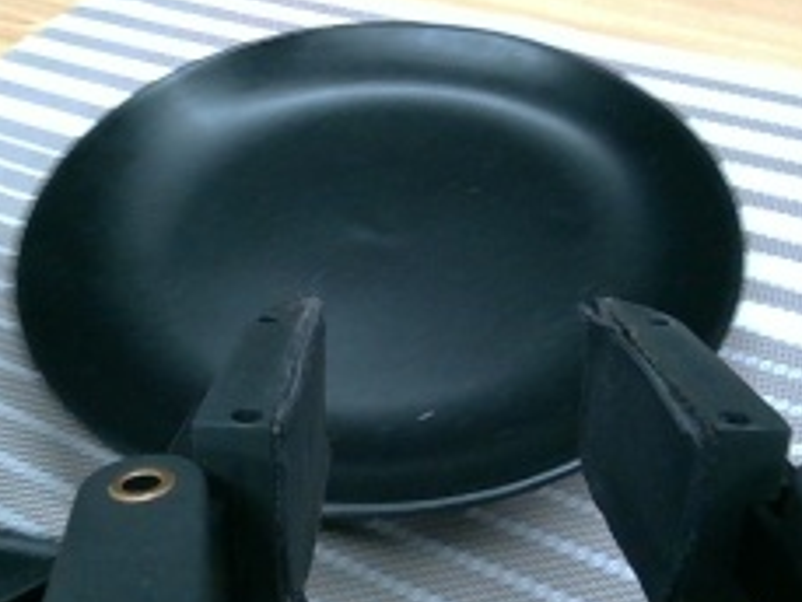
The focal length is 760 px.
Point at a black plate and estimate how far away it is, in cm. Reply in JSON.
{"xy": [425, 173], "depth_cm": 26.3}
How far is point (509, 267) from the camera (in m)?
0.233
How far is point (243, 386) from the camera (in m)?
0.080
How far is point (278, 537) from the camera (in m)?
0.075
